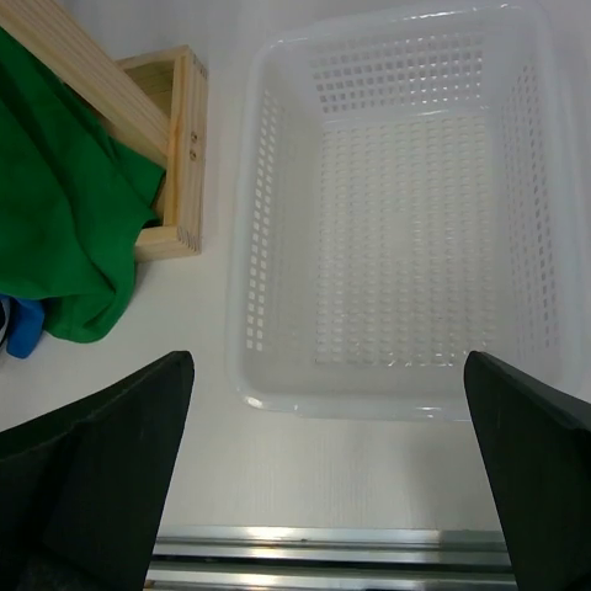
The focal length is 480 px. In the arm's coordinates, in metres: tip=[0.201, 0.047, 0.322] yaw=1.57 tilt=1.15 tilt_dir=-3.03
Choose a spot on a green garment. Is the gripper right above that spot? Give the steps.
Green garment: at (41, 200)
Spot straight below the gripper: (401, 403)
Offset right in the picture ≈ -0.344 m
Offset up in the picture ≈ 0.203 m
Picture right, in the arm's axes = (cos(yaw), sin(yaw)) = (cos(1.57), sin(1.57)) = (0.001, 1.000)
Picture up, in the arm's axes = (-sin(yaw), cos(yaw)) = (-1.000, 0.001)
Move = offset right × picture right + offset up × picture up = -0.344 × (0.001, 1.000) + 0.203 × (-1.000, 0.001) = (-0.203, -0.344) m
New position = tip + move = (0.201, 0.047) + (-0.203, -0.344) = (-0.002, -0.297) m
Distance to move = √((-0.203)² + (-0.344)²) = 0.399 m
Lined up (within 0.02 m)? 0.399 ≥ 0.02, so no
